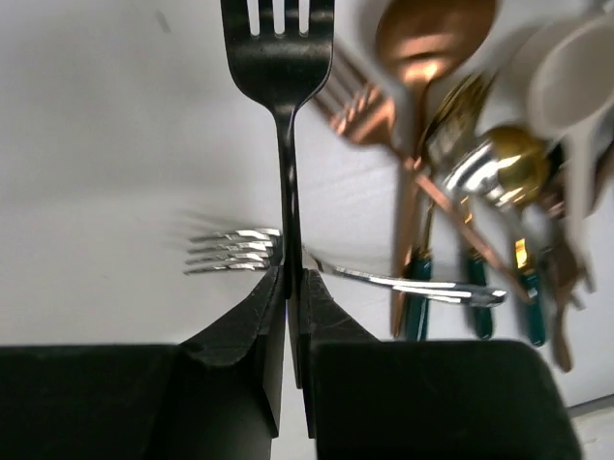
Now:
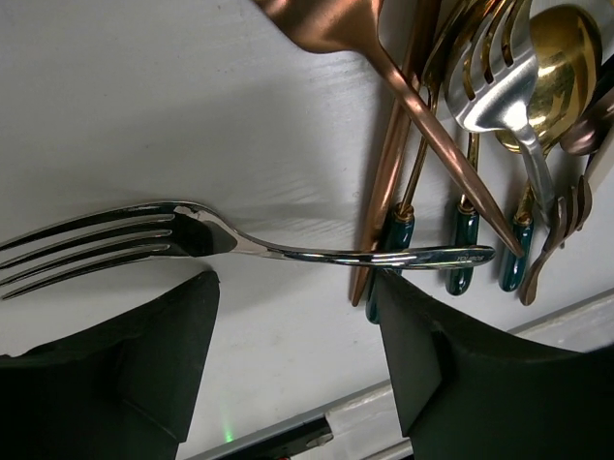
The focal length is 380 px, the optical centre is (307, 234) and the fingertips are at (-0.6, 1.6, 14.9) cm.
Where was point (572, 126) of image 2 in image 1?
[541, 197]
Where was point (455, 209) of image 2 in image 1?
[466, 256]
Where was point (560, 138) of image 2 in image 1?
[531, 203]
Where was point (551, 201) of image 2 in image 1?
[541, 253]
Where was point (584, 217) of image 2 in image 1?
[581, 274]
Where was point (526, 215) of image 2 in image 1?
[527, 266]
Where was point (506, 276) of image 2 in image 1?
[531, 329]
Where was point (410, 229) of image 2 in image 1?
[429, 265]
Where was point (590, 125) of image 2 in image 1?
[558, 198]
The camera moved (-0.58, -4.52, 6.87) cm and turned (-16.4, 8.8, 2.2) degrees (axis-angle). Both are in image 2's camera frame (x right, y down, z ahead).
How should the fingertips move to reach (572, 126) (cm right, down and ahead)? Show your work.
Same point in image 1: (541, 197)
Lens distortion: small
With the camera's turn undone = (541, 197) rotated by (16.4, -8.8, -2.2) degrees = (476, 80)
Disparity in x = 476 − 572 = -96 px
Pixels from centre = 476 − 307 = 169 px
Depth = (focal length × move right − pixels from centre × move ahead) / disparity = (380 × (-0.58) − 169 × 6.87) / (-96) = (-220.4 − 1161.03) / (-96) = -1381.43 / (-96) = 14.4 cm
Right of the camera ≈ 10.2 cm
Down from the camera ≈ -4.2 cm
Offset = (right, down, depth) − fingertips = (10.2, -4.2, 14.4) − (-0.6, 1.6, 14.9) = (10.8, -5.8, -0.5) cm
Would closing now pinch that exact spot? no
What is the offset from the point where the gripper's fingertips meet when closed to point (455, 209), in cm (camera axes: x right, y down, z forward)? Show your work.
Same point in image 1: (466, 256)
Lens distortion: small
With the camera's turn undone = (466, 256) rotated by (16.4, -8.8, -2.2) degrees = (403, 142)
Disparity in y = 142 − 209 = -67 px
Pixels from centre = 142 − 234 = -92 px
Depth = (focal length × move down − pixels from centre × move ahead) / disparity = (380 × (-4.52) − (-92) × 6.87) / (-67) = (-1717.6 − (-632.04)) / (-67) = -1085.56 / (-67) = 16.2 cm
Right of the camera = (x − centre x) × depth / focal length = (455 − 307) × 16.2 / 380 = 6.3 cm
Down from the camera = (y − centre y) × depth / focal length = (209 − 234) × 16.2 / 380 = -1.1 cm
Offset = (right, down, depth) − fingertips = (6.3, -1.1, 16.2) − (-0.6, 1.6, 14.9) = (6.9, -2.7, 1.3) cm
Would closing now pinch that exact spot? no
